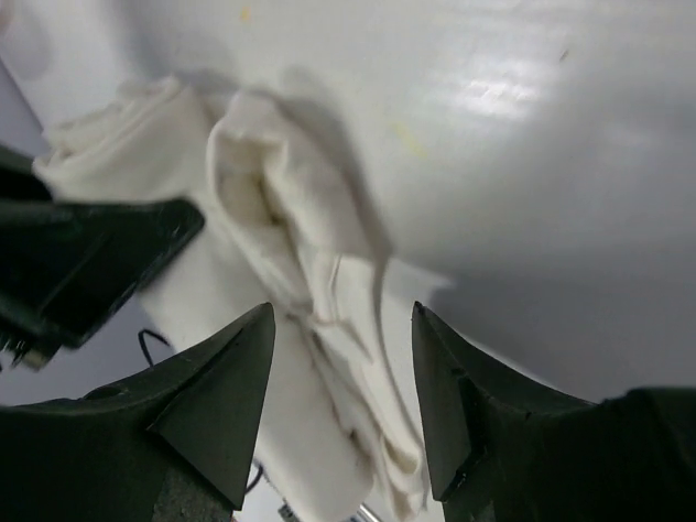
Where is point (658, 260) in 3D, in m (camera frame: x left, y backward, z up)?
(-0.057, -0.078, 0.000)

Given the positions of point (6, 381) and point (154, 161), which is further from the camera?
point (6, 381)

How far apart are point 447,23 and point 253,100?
7.7 centimetres

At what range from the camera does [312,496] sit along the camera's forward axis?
0.764 feet

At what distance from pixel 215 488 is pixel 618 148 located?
0.330 ft

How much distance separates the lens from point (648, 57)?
6.3 centimetres

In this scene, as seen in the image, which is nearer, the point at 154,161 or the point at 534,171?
the point at 534,171

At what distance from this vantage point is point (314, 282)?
17.3 cm

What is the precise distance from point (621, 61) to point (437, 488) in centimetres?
9.2

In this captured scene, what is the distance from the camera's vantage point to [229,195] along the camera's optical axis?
0.155 m

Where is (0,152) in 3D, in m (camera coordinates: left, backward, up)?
(0.166, -0.208, 0.052)

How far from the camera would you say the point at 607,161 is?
75 mm

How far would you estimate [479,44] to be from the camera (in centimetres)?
8.0

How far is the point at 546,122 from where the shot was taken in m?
0.079

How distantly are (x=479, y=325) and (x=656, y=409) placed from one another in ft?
0.318

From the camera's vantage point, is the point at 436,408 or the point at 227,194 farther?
the point at 227,194

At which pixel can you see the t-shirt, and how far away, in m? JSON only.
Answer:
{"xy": [294, 208], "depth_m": 0.141}

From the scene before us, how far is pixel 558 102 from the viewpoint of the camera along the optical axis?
0.075m
